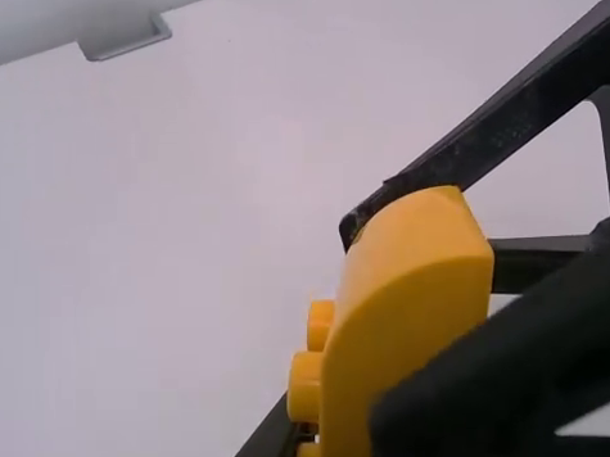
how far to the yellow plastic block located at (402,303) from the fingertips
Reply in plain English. About 43mm from the yellow plastic block located at (402,303).
